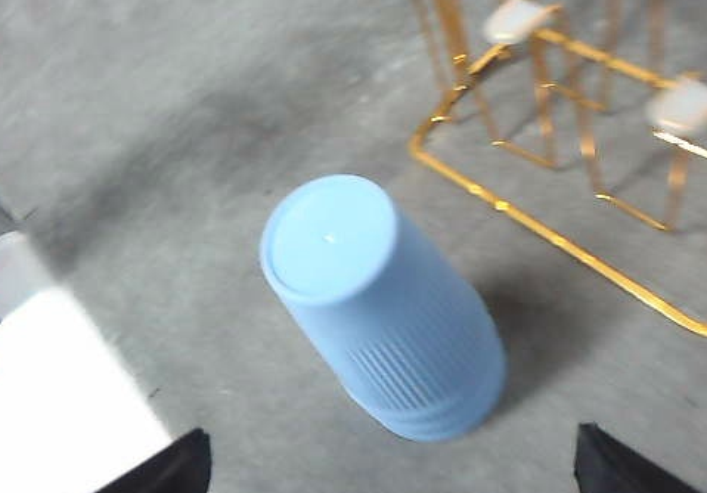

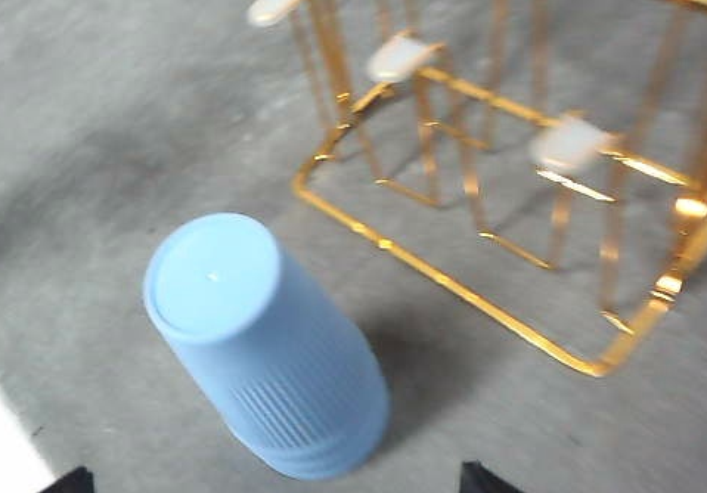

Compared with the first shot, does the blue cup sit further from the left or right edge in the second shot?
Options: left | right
right
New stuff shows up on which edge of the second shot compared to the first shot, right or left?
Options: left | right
right
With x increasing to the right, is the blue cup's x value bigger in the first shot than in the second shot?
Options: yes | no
yes
